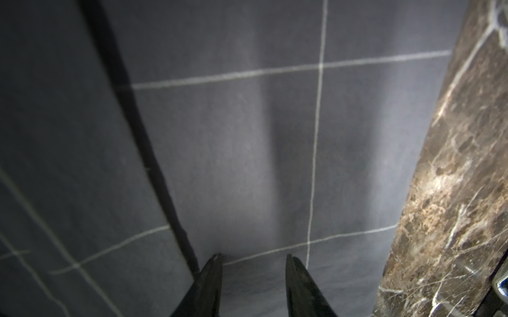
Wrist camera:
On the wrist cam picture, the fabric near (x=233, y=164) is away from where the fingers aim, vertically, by 50 millimetres up.
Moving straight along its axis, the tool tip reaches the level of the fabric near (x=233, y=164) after 9 millimetres.
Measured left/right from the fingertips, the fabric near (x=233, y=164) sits 9 millimetres left.
